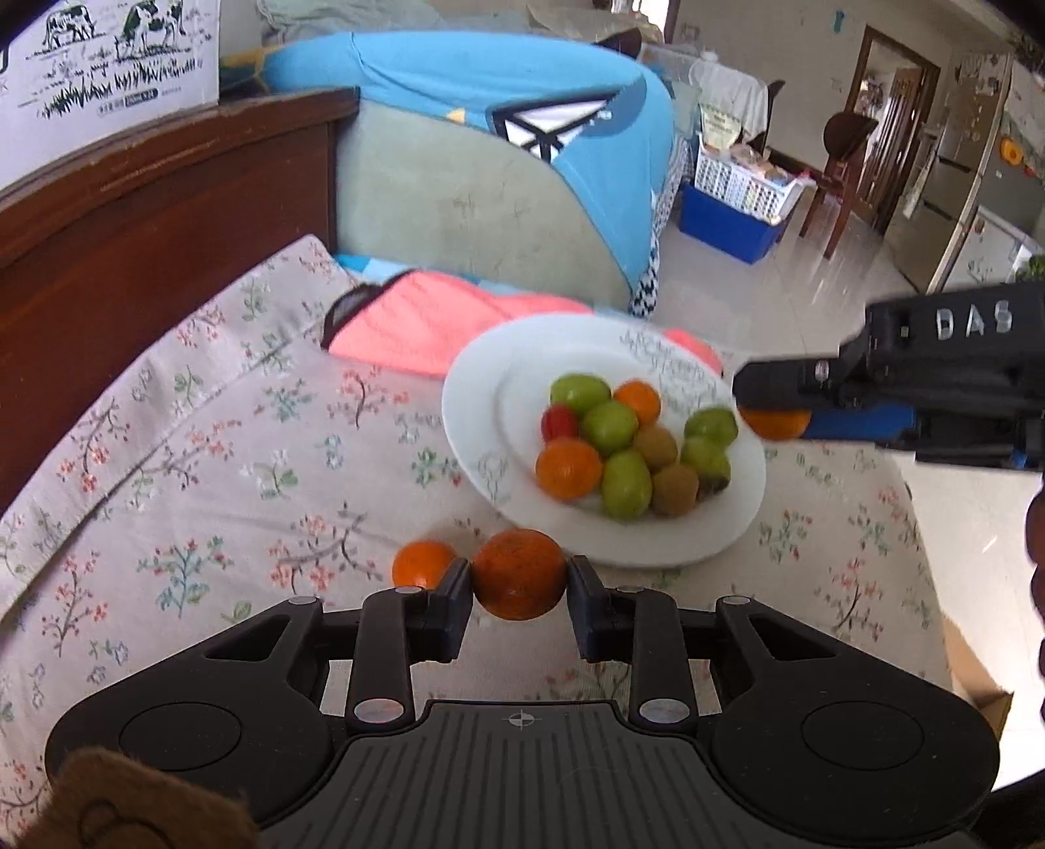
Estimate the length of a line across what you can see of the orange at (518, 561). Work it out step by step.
Physical size ≈ 2.8 cm
Endpoints: (518, 529), (518, 620)
Apparent size = 620 − 529 = 91 px
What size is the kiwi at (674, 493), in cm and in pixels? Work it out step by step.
Physical size ≈ 2.8 cm
Endpoints: (674, 517), (676, 464)
Apparent size = √((676 − 674)² + (517 − 464)²) = 53 px
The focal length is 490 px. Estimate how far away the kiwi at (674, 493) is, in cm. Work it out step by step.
Depth = focal length × physical size / apparent size = 490 × 2.8 / 53 = 25.9 cm
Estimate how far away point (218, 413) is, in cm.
26.9
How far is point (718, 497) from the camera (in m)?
0.260
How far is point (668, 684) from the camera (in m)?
0.067
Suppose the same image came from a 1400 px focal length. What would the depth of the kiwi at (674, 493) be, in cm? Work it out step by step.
Depth = focal length × physical size / apparent size = 1400 × 2.8 / 53 = 74.0 cm
